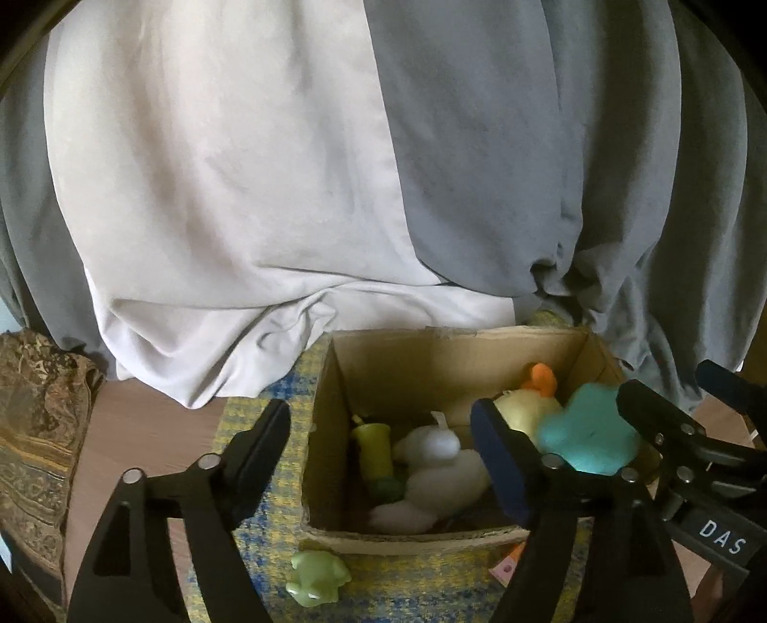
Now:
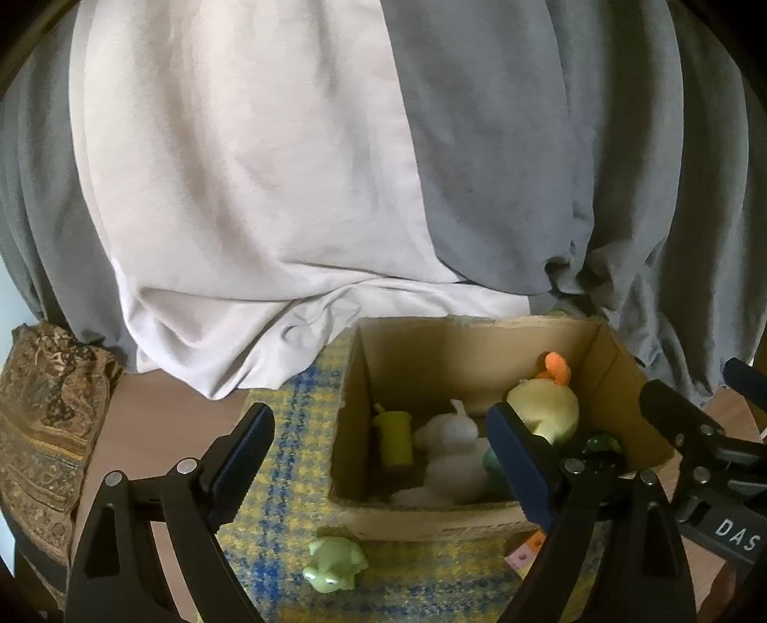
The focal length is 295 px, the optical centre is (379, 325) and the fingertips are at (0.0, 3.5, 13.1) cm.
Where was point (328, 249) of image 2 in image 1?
[303, 253]
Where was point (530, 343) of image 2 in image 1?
[515, 354]
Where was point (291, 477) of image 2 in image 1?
[270, 489]
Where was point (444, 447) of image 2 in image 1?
[425, 461]
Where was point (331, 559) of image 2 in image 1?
[314, 574]
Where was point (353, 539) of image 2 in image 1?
[334, 553]
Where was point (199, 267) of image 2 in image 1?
[169, 276]
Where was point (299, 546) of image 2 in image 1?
[282, 559]
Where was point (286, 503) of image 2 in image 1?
[267, 516]
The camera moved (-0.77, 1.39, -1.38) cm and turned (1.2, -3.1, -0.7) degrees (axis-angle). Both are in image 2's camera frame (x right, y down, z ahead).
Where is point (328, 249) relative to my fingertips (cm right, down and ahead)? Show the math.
In image 1: (303, 253)
Lens distortion: too large to triangulate
Depth by eye: about 33.3 cm
Right of the camera: about -5.9 cm
Down from the camera: about -8.8 cm
Offset = (right, down, depth) - fingertips = (-5.9, -8.8, 33.3) - (0.0, 3.5, 13.1) = (-5.9, -12.3, 20.2) cm
Between the fingers? no
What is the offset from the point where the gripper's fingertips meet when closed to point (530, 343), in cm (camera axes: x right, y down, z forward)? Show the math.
In image 1: (515, 354)
Lens distortion: small
Without the rotation = (515, 354) rotated by (-1.2, 3.1, 0.7) degrees = (535, 363)
Shift in y = 363 - 343 = 20 px
Pixels from centre = 363 - 325 = 38 px
Depth = (focal length * move down - pixels from centre * move ahead) / shift = (295 * 1.39 - 38 * (-1.38)) / 20 = (410.05 - (-52.44)) / 20 = 462.49 / 20 = 23.1 cm
Right of the camera: about 13.0 cm
Down from the camera: about 1.6 cm
Offset = (right, down, depth) - fingertips = (13.0, 1.6, 23.1) - (0.0, 3.5, 13.1) = (13.0, -1.9, 10.0) cm
Between the fingers? no
